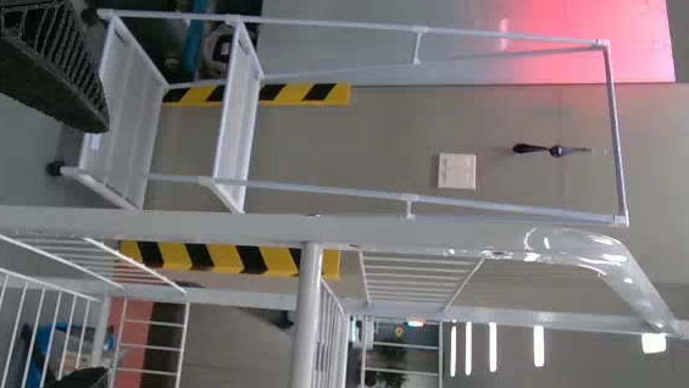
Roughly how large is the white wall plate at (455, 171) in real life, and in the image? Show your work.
Physical size ~ 12.8 cm
Edge pixels: (435, 172), (476, 172)
Size in the image = 476 - 435 = 41 px
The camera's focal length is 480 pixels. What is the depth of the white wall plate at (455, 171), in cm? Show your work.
Depth = focal length * physical size / size in the image = 480 * 12.8 / 41 = 149.9 cm
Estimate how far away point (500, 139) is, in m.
1.578
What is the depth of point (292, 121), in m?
1.748
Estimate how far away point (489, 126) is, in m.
1.599
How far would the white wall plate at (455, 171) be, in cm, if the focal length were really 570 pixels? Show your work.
Depth = focal length * physical size / size in the image = 570 * 12.8 / 41 = 178.0 cm
